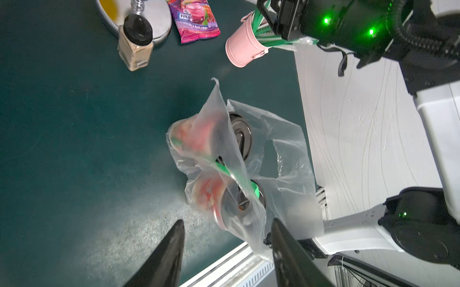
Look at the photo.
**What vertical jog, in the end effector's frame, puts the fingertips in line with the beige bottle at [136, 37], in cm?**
10.9 centimetres up

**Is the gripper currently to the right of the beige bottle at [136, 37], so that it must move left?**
yep

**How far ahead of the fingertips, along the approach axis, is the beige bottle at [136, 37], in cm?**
about 23.4 centimetres

